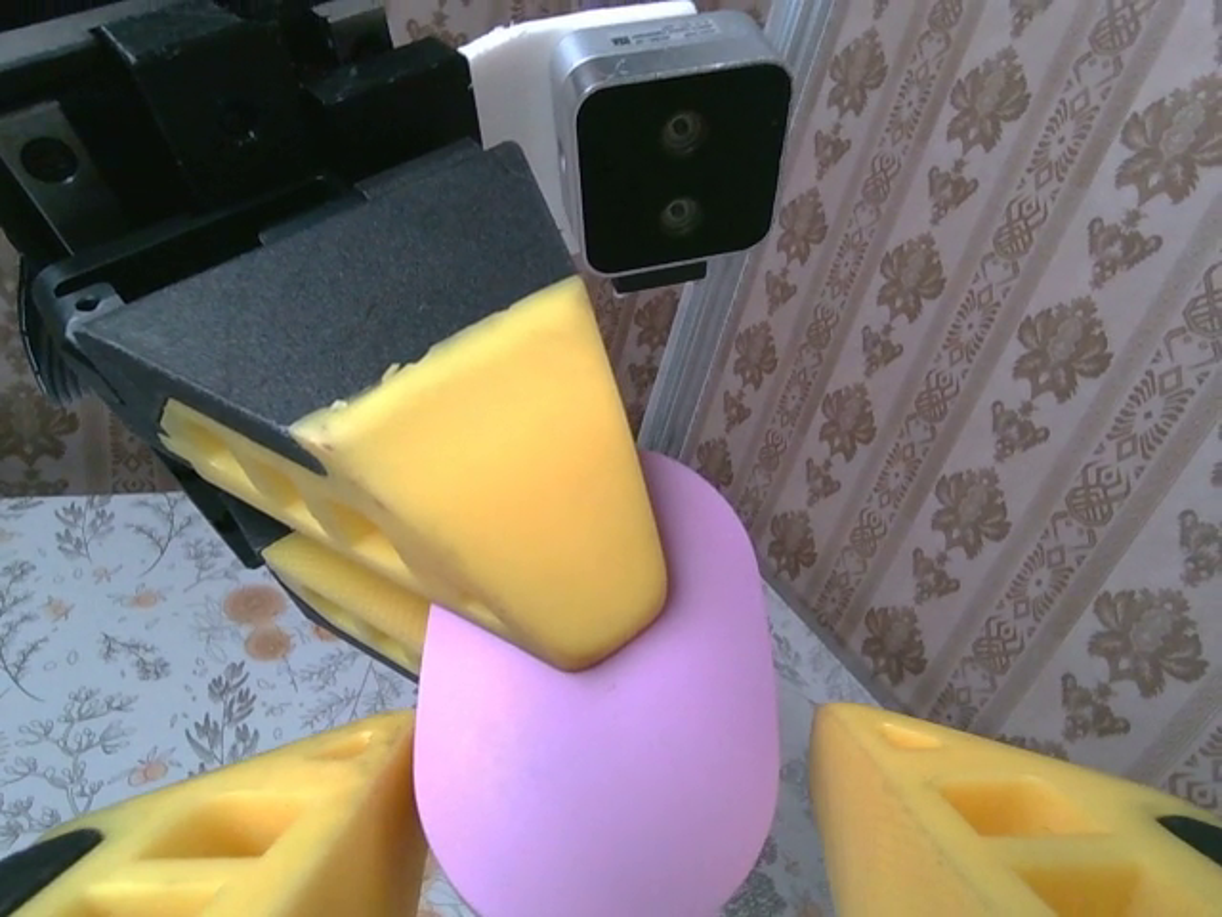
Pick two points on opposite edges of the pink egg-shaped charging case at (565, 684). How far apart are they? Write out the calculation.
Real size ≈ 3.9 cm
Edges: (421, 684), (774, 684)
Size in the image = 774 − 421 = 353 px
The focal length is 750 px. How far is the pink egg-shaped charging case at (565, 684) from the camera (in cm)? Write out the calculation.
Depth = focal length × real size / size in the image = 750 × 3.9 / 353 = 8.3 cm
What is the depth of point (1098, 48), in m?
0.486
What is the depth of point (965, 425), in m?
0.574
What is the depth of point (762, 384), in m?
0.773
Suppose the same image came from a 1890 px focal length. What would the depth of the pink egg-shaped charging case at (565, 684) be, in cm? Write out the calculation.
Depth = focal length × real size / size in the image = 1890 × 3.9 / 353 = 20.9 cm
